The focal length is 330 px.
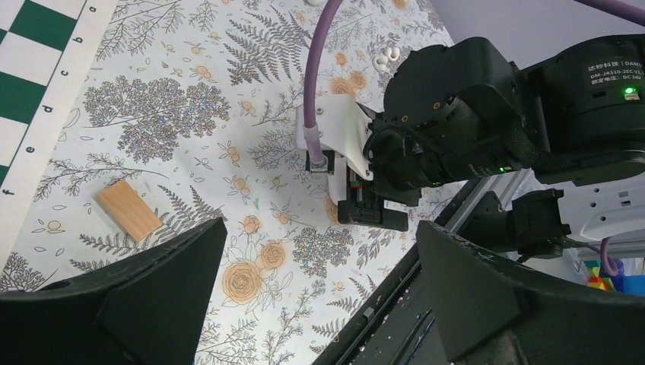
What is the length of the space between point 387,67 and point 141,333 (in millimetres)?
533

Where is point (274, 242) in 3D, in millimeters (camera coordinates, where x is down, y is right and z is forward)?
(61, -53, 348)

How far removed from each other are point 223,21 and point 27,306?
405mm

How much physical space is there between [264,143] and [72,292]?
0.32m

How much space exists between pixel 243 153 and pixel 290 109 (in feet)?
0.30

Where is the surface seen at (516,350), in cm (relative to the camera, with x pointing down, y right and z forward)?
(3.7, 4.3, 7.2)

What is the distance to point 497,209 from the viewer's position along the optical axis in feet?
1.92

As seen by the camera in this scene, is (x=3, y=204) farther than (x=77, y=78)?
No

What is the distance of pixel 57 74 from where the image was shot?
27.9 cm

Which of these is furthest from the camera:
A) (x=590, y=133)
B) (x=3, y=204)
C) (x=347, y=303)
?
(x=347, y=303)

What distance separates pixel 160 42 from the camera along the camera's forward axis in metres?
0.34

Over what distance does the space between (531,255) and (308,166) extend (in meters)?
0.37

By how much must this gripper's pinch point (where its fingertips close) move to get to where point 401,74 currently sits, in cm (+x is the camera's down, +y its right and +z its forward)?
(-9.2, 5.3, 6.5)

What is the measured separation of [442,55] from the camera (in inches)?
7.64

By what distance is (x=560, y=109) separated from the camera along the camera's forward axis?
202mm

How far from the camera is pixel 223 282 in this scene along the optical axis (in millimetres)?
309

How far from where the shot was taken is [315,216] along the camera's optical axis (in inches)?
15.16

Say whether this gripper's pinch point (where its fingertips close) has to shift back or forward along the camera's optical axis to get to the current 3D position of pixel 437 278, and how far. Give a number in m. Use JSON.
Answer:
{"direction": "back", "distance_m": 0.028}

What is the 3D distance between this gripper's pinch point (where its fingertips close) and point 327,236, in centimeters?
24.1

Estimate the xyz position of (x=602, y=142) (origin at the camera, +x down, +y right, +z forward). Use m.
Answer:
(-0.025, 0.162, 0.188)

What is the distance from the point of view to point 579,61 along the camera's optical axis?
198mm

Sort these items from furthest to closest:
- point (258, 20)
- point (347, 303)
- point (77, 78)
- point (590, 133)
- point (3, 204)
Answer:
point (258, 20), point (347, 303), point (77, 78), point (3, 204), point (590, 133)

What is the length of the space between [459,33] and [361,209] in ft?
1.92

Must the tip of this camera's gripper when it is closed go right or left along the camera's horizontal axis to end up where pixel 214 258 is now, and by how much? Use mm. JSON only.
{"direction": "left", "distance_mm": 43}

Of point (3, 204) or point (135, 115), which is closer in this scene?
point (3, 204)

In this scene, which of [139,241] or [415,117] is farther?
[139,241]

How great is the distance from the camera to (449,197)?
53.7cm
